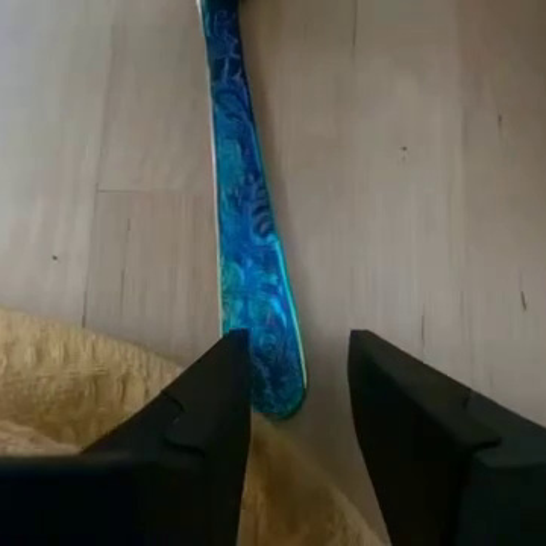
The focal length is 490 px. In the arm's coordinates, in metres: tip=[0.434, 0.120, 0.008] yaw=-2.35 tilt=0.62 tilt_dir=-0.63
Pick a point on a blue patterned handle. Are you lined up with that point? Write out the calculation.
Blue patterned handle: at (255, 287)
Spot straight below the gripper: (301, 358)
Offset right in the image ≈ -0.011 m
Offset up in the image ≈ 0.016 m
Image right, in the arm's axes = (cos(yaw), sin(yaw)) = (cos(-2.35), sin(-2.35)) = (-0.703, -0.711)
Image up, in the arm's axes = (-sin(yaw), cos(yaw)) = (0.711, -0.703)
Move = offset right × image right + offset up × image up = -0.011 × (-0.703, -0.711) + 0.016 × (0.711, -0.703) = (0.019, -0.003) m
Goal = tip + move = (0.434, 0.120) + (0.019, -0.003) = (0.453, 0.117) m
Length of the move = √(0.019² + (-0.003)²) = 0.019 m
Lined up (within 0.02 m)? 0.019 < 0.02, so yes
